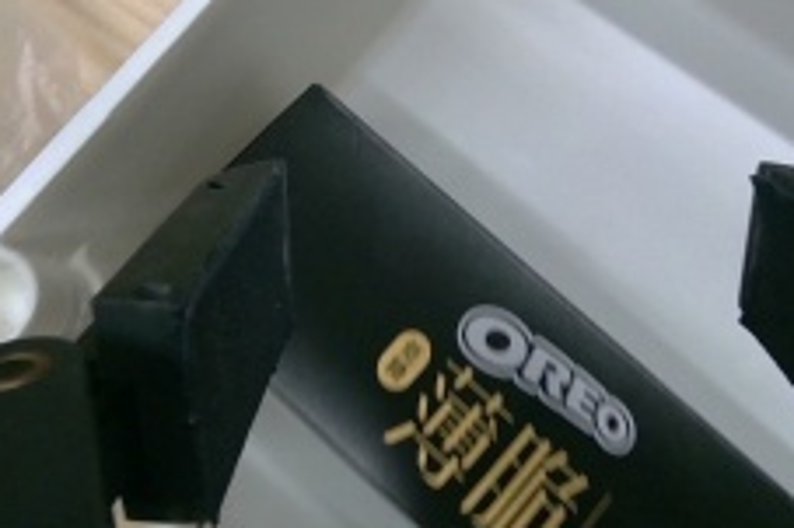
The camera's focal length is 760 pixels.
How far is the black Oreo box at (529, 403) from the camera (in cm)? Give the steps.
Actual size ≈ 5.4 cm
Edges: (422, 525), (596, 328)
Size in pixels = √((596 - 422)² + (525 - 328)²) = 263 px
Distance = focal length × actual size / size in pixels = 760 × 5.4 / 263 = 15.6 cm
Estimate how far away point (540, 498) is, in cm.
15.4
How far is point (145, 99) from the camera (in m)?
0.138
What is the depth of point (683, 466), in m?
0.158
